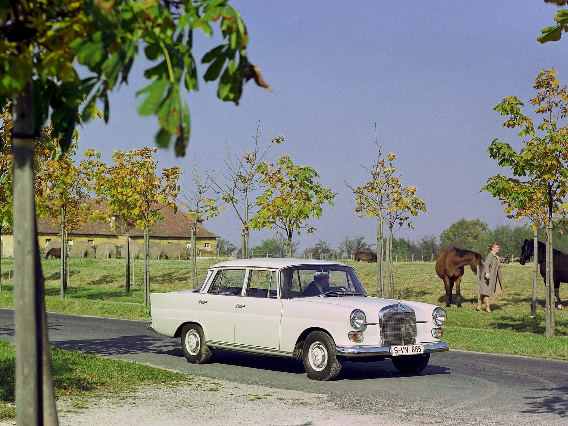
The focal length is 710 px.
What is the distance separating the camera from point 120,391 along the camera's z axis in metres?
9.98

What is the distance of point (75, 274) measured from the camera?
4472 centimetres

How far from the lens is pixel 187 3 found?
377 centimetres

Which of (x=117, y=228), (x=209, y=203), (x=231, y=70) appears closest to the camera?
(x=231, y=70)

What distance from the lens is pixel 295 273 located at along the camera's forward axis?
39.5 ft

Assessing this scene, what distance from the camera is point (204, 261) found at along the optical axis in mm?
52738

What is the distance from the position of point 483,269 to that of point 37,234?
21388mm

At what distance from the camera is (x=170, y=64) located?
3436 mm

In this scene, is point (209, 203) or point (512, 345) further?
point (209, 203)

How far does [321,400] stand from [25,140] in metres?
6.52

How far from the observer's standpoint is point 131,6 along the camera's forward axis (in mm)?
3567

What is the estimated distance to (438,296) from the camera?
29423 mm

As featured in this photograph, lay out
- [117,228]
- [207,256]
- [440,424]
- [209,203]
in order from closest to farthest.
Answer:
1. [440,424]
2. [209,203]
3. [117,228]
4. [207,256]

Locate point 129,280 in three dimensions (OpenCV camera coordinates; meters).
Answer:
(-7.54, 3.29, 34.68)

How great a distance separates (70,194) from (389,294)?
16.4 metres

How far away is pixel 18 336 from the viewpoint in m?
3.87

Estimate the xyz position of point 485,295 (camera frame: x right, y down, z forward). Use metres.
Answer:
(6.73, 2.75, 23.69)

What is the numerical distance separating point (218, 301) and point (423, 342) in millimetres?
3625

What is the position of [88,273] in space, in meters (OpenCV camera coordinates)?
(-12.41, 3.83, 45.00)

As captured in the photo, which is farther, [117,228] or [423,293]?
[117,228]

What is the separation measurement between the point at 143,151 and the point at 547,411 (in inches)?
829

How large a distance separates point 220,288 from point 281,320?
172cm

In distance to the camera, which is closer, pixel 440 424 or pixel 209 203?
pixel 440 424
